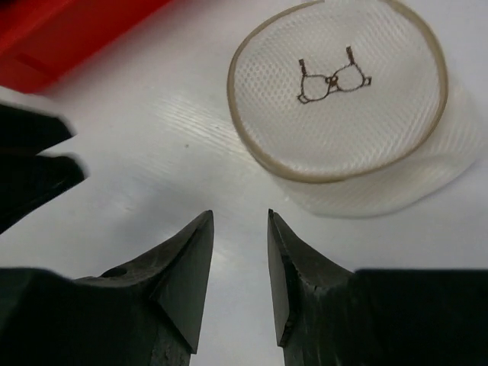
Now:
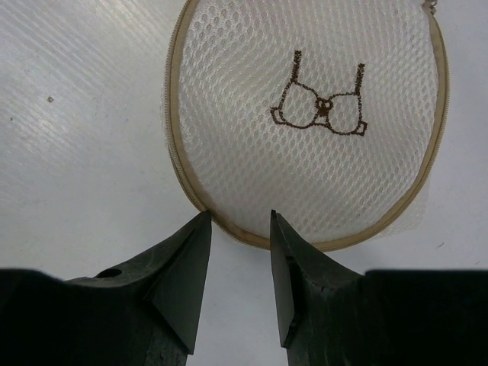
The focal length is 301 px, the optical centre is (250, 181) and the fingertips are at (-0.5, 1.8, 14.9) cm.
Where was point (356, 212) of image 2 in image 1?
[393, 140]
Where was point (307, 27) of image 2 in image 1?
[302, 47]
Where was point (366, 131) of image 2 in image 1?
[372, 81]
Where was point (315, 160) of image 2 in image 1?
[339, 114]
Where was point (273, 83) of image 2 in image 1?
[292, 82]
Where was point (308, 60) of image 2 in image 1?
[309, 61]
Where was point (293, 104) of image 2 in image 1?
[310, 88]
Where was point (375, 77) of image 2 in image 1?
[363, 49]
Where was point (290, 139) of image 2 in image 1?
[317, 108]
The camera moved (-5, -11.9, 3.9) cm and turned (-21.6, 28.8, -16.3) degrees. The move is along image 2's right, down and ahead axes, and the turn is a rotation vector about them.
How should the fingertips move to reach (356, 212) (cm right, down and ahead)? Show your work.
In image 1: (393, 140)
Lens distortion: small
Without the rotation = (393, 140) rotated by (21.6, -28.8, 16.3) degrees = (260, 46)
Disparity in y = 46 - 212 = -166 px
Pixels from centre = 46 - 181 = -135 px
Depth = (focal length · move down - pixels from centre · move ahead) / disparity = (301 · (-11.9) - (-135) · 3.9) / (-166) = (-3581.9 - (-526.5)) / (-166) = -3055.4 / (-166) = 18.4 cm
Right of the camera = (x - centre x) · depth / focal length = (356 - 250) · 18.4 / 301 = 6.5 cm
Down from the camera = (y - centre y) · depth / focal length = (212 - 181) · 18.4 / 301 = 1.9 cm
Offset = (right, down, depth) - fingertips = (6.5, 1.9, 18.4) - (-0.5, 1.8, 14.9) = (7.0, 0.1, 3.5) cm
Between the fingers? no
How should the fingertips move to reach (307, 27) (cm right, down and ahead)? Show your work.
In image 1: (302, 47)
Lens distortion: small
Without the rotation = (302, 47) rotated by (21.6, -28.8, 16.3) degrees = (207, -124)
Disparity in y = -124 - 27 = -151 px
Pixels from centre = -124 - 181 = -305 px
Depth = (focal length · move down - pixels from centre · move ahead) / disparity = (301 · (-11.9) - (-305) · 3.9) / (-151) = (-3581.9 - (-1189.5)) / (-151) = -2392.4 / (-151) = 15.8 cm
Right of the camera = (x - centre x) · depth / focal length = (307 - 250) · 15.8 / 301 = 3.0 cm
Down from the camera = (y - centre y) · depth / focal length = (27 - 181) · 15.8 / 301 = -8.1 cm
Offset = (right, down, depth) - fingertips = (3.0, -8.1, 15.8) - (-0.5, 1.8, 14.9) = (3.5, -9.9, 0.9) cm
Between the fingers? no
